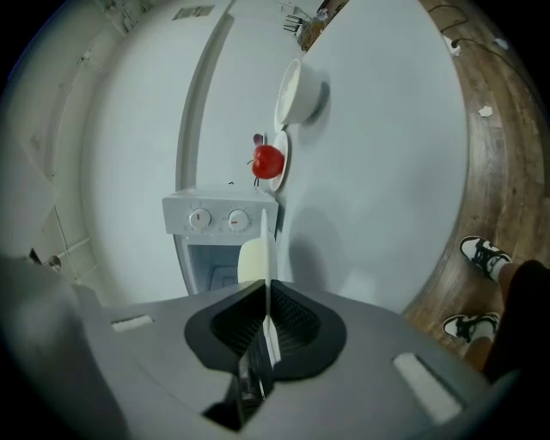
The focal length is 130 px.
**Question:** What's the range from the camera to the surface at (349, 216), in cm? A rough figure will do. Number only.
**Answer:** 12

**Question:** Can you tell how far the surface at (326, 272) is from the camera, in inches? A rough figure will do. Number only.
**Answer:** 6

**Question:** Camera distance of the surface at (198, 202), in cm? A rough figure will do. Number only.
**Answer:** 23

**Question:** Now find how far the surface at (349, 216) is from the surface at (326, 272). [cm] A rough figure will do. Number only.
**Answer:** 7

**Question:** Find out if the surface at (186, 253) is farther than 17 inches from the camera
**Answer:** No

